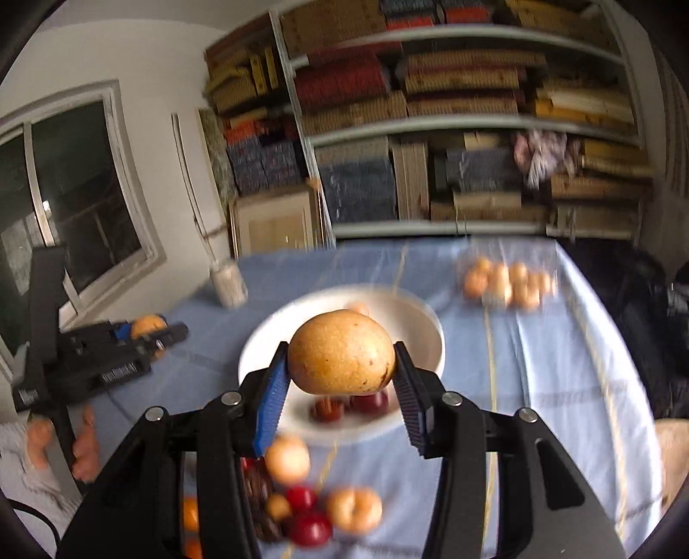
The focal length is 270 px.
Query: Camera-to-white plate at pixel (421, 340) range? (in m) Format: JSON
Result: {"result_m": 0.316}
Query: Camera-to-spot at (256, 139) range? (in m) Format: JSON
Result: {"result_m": 1.424}
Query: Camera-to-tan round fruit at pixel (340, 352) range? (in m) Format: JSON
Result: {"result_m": 0.099}
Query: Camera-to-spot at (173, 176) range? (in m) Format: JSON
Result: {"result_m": 1.230}
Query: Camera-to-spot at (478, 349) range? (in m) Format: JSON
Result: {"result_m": 0.299}
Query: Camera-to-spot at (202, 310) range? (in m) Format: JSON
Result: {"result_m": 0.535}
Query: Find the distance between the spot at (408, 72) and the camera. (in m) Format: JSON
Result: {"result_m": 0.912}
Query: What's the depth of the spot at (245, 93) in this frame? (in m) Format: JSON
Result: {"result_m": 1.241}
